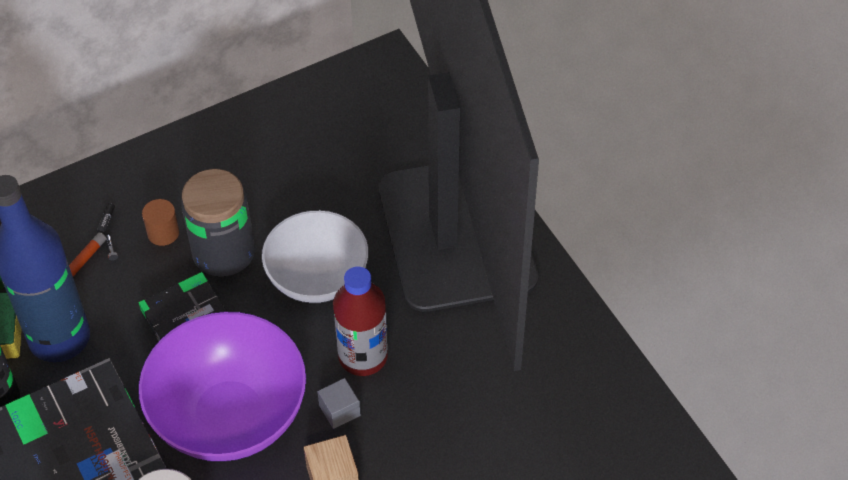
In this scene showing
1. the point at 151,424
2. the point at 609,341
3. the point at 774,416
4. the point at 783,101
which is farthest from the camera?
the point at 783,101

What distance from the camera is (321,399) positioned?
5.991ft

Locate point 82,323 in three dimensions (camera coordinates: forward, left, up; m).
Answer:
(1.878, 0.410, -0.100)

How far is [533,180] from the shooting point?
1.433 m

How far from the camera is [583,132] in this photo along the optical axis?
3.126 metres

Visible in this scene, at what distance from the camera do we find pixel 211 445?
1.818 metres

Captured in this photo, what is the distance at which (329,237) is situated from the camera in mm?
1978

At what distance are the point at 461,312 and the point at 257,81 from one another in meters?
0.666

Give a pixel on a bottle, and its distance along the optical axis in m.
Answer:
(360,324), 1.786 m

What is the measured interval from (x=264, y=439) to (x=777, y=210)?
150.7cm

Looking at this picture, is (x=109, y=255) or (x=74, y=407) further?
(x=109, y=255)

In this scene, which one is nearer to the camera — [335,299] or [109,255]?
[335,299]

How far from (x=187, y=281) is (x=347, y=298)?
0.838 feet

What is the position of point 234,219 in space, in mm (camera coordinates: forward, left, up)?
(1880, 228, 25)

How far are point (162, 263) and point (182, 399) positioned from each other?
0.207m

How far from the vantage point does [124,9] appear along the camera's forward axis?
85.32 inches

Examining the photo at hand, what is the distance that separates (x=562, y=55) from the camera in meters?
3.246

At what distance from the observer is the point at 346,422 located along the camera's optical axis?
1841mm
